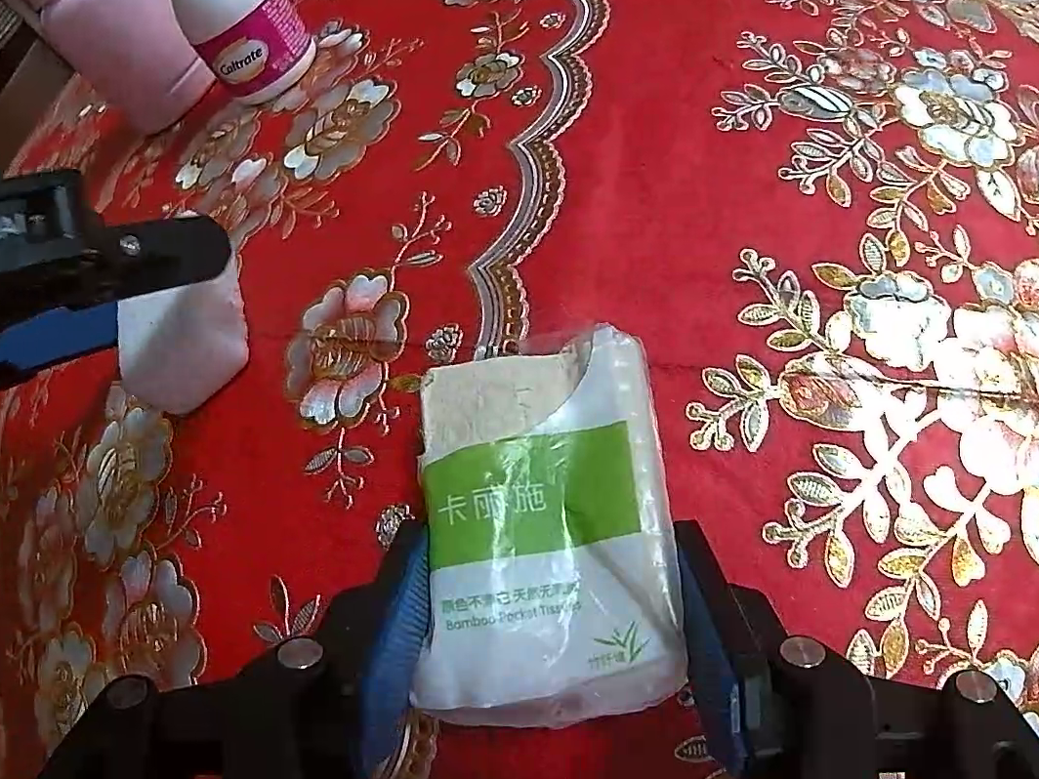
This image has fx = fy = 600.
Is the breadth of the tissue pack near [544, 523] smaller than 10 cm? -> yes
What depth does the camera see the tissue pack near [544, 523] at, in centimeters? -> 10.9 cm
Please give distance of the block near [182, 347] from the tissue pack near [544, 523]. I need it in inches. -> 4.8 in
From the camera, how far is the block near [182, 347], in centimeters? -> 15.6 cm
